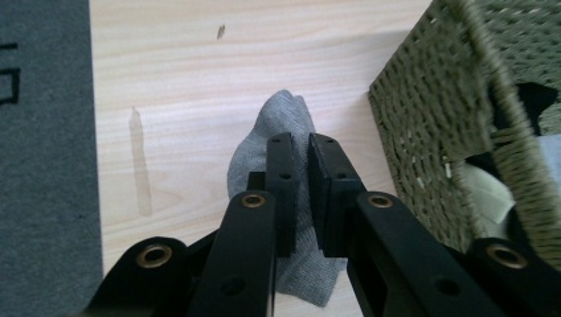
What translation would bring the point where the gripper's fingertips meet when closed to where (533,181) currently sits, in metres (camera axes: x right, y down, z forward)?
(0.105, 0.008, 0.018)

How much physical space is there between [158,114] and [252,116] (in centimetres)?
7.8

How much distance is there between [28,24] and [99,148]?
1.112 metres

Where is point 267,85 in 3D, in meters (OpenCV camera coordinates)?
(-0.011, -0.066, 0.256)

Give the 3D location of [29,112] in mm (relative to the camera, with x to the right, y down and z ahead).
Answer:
(-784, -144, 890)

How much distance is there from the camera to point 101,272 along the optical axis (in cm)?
79.6

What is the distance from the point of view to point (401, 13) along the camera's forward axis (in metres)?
0.292

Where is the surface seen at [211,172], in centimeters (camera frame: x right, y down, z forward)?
(-5.6, 1.1, 23.1)

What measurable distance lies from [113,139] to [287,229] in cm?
20.0

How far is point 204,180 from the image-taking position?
229 mm

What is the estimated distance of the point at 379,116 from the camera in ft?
0.821

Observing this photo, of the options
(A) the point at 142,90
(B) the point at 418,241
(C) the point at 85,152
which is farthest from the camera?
(C) the point at 85,152

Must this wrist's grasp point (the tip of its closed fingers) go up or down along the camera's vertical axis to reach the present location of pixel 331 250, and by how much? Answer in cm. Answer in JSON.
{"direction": "down", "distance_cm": 2.7}

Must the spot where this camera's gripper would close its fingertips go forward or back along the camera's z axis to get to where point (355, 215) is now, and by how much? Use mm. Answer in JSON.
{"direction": "back", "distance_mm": 34}

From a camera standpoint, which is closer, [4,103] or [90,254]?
[90,254]

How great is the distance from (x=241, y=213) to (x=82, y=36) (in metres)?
1.197

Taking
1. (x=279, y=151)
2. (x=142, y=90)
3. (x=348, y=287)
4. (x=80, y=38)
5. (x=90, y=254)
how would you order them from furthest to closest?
1. (x=80, y=38)
2. (x=90, y=254)
3. (x=142, y=90)
4. (x=348, y=287)
5. (x=279, y=151)

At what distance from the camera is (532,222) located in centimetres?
13.3

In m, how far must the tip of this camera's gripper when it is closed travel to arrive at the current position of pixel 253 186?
0.024

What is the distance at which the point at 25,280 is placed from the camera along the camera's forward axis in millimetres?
774

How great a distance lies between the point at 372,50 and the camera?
0.277 metres

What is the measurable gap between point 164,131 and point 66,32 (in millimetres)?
1050

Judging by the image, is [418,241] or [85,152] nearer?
[418,241]

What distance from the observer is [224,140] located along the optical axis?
0.239m

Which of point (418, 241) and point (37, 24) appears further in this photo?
point (37, 24)

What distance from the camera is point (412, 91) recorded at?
20.0 cm

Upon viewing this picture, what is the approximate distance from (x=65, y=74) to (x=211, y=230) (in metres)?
1.017
